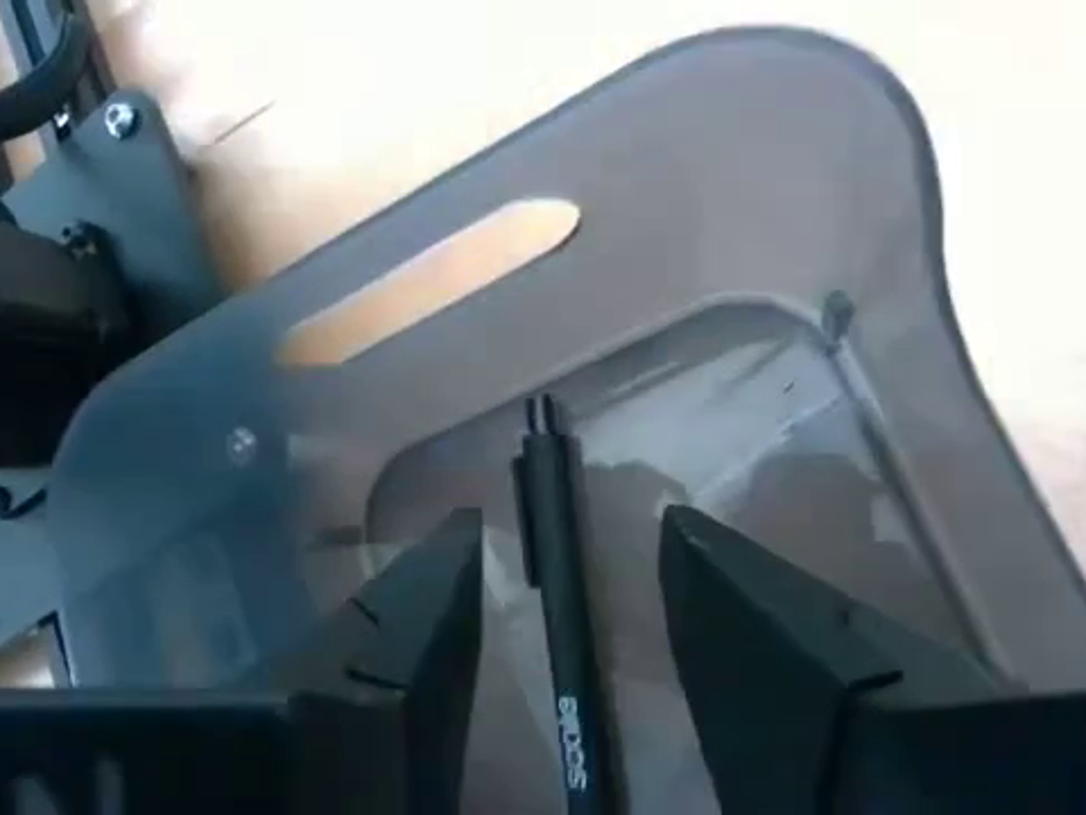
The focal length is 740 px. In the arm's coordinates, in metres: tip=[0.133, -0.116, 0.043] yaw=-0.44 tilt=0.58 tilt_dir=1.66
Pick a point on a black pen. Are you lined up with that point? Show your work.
Black pen: pixel (553, 544)
Spot straight below the gripper: (623, 534)
Error right in the image ~ -0.013 m
Error up in the image ~ -0.002 m
Image right, in the arm's axes = (cos(yaw), sin(yaw)) = (cos(-0.44), sin(-0.44)) = (0.905, -0.426)
Image up, in the arm's axes = (-sin(yaw), cos(yaw)) = (0.426, 0.905)
Move = error right * image right + error up * image up = -0.013 * (0.905, -0.426) + (-0.002) * (0.426, 0.905) = (-0.013, 0.004) m
Goal = tip + move = (0.133, -0.116) + (-0.013, 0.004) = (0.120, -0.112) m
Distance to move = sqrt((-0.013)**2 + 0.004**2) = 0.014 m
Lined up (within 0.02 m)? 0.014 < 0.02, so yes
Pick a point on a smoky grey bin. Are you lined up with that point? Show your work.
Smoky grey bin: pixel (849, 431)
Spot straight below the gripper: (623, 534)
Error right in the image ~ 0.048 m
Error up in the image ~ 0.020 m
Image right, in the arm's axes = (cos(yaw), sin(yaw)) = (cos(-0.44), sin(-0.44)) = (0.905, -0.426)
Image up, in the arm's axes = (-sin(yaw), cos(yaw)) = (0.426, 0.905)
Move = error right * image right + error up * image up = 0.048 * (0.905, -0.426) + 0.020 * (0.426, 0.905) = (0.052, -0.002) m
Goal = tip + move = (0.133, -0.116) + (0.052, -0.002) = (0.185, -0.118) m
Distance to move = sqrt(0.052**2 + (-0.002)**2) = 0.052 m
Lined up (within 0.02 m)? 0.052 >= 0.02, so no
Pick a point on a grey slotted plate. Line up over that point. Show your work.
Grey slotted plate: pixel (444, 272)
Spot straight below the gripper: (623, 534)
Error right in the image ~ -0.042 m
Error up in the image ~ 0.065 m
Image right, in the arm's axes = (cos(yaw), sin(yaw)) = (cos(-0.44), sin(-0.44)) = (0.905, -0.426)
Image up, in the arm's axes = (-sin(yaw), cos(yaw)) = (0.426, 0.905)
Move = error right * image right + error up * image up = -0.042 * (0.905, -0.426) + 0.065 * (0.426, 0.905) = (-0.010, 0.077) m
Goal = tip + move = (0.133, -0.116) + (-0.010, 0.077) = (0.123, -0.039) m
Distance to move = sqrt((-0.010)**2 + 0.077**2) = 0.078 m
Lined up to begin with (within 0.02 m)? 0.078 >= 0.02, so no
